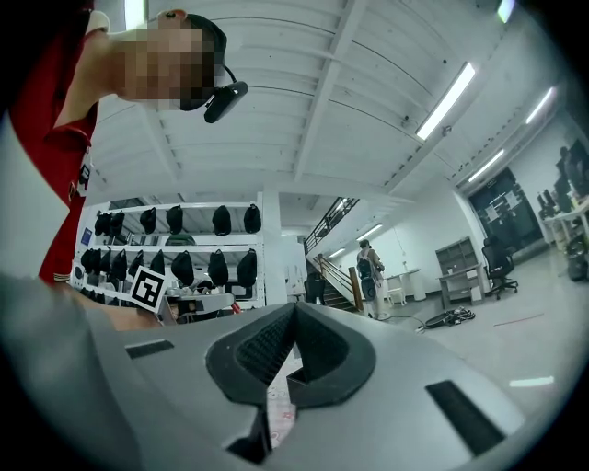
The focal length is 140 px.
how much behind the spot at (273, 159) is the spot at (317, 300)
approximately 0.7 meters
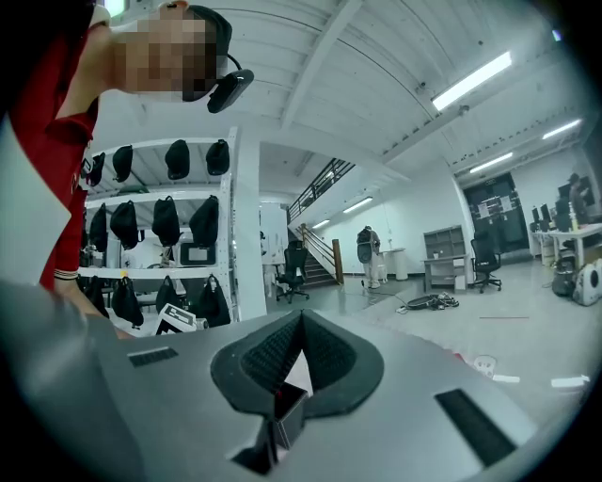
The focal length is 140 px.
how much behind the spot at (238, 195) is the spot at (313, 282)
approximately 2.5 meters
